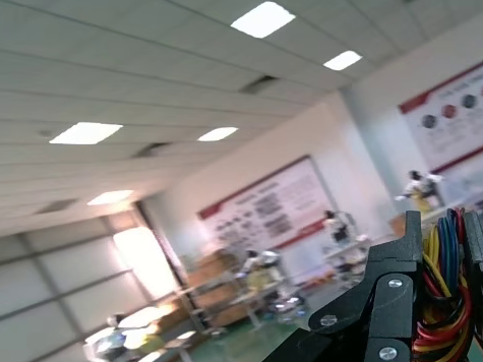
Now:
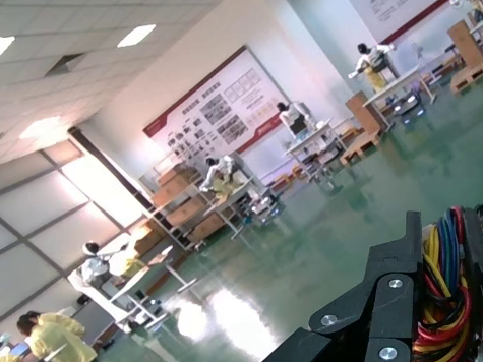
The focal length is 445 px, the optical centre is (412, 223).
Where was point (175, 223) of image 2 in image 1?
[202, 305]
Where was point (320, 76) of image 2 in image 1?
[370, 193]
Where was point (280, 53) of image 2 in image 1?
[338, 166]
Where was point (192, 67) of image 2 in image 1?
[257, 166]
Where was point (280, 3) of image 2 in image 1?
[347, 124]
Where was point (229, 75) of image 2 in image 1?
[287, 178]
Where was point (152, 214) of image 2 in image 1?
[182, 292]
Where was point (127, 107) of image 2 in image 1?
[190, 190]
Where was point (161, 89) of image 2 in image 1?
[224, 181]
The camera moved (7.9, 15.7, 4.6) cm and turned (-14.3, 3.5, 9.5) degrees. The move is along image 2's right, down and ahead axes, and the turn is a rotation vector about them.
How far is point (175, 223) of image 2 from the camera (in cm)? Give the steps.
In image 1: (202, 305)
Lens distortion: small
Without the rotation = (202, 305) rotated by (14.3, -3.5, -9.5) degrees = (181, 230)
Disparity in y = 230 - 223 = 7 px, too small to triangulate
Estimated depth: about 836.6 cm
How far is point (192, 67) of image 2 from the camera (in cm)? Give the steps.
In image 1: (257, 166)
Lens distortion: small
Without the rotation = (257, 166) rotated by (14.3, -3.5, -9.5) degrees = (198, 76)
Disparity in y = 76 - 67 = 9 px, too small to triangulate
Estimated depth: about 723.5 cm
